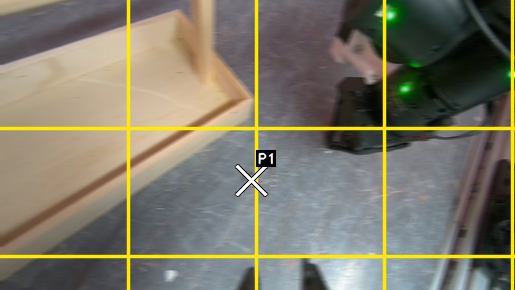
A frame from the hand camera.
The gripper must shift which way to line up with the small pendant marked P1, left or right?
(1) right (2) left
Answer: (2) left
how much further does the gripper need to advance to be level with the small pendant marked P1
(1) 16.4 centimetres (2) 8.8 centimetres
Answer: (1) 16.4 centimetres
